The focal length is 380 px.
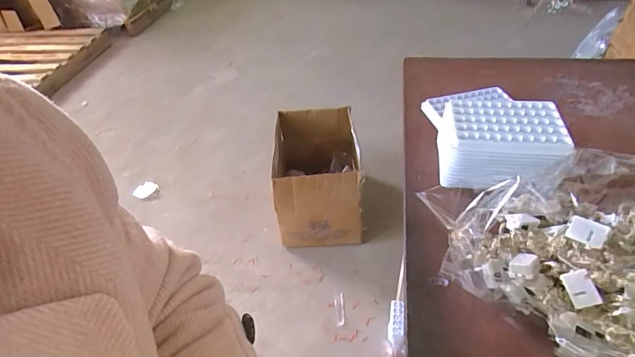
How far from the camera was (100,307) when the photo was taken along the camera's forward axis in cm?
20.6

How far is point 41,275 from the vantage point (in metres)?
0.20

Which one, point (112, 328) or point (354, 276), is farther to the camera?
point (354, 276)

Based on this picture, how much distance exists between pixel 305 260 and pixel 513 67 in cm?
85.0

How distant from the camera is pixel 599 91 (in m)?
0.60

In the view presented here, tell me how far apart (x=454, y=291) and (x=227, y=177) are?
1358mm

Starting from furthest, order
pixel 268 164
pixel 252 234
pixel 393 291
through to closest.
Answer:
pixel 268 164 → pixel 252 234 → pixel 393 291

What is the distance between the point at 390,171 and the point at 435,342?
1.26 metres

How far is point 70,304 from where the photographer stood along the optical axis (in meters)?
0.20

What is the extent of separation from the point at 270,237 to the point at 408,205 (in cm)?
96.0

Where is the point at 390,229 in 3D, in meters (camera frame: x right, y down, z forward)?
(0.258, 0.179, 1.361)

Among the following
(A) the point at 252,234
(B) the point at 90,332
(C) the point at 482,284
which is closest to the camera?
(B) the point at 90,332

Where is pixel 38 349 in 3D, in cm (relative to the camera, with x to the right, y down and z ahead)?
(-13.0, 8.0, 17.9)

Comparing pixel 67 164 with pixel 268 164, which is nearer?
pixel 67 164

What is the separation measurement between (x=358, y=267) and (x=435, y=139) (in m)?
0.76

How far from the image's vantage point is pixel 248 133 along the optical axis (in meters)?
1.90

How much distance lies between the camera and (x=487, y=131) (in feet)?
1.52

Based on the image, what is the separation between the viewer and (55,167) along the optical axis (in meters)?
0.21

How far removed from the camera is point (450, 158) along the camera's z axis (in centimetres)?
44.4

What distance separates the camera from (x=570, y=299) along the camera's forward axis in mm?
306

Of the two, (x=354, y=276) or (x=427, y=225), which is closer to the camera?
(x=427, y=225)

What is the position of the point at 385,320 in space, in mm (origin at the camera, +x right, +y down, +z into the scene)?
(192, 400, 1085)

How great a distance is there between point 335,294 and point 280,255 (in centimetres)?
24.2
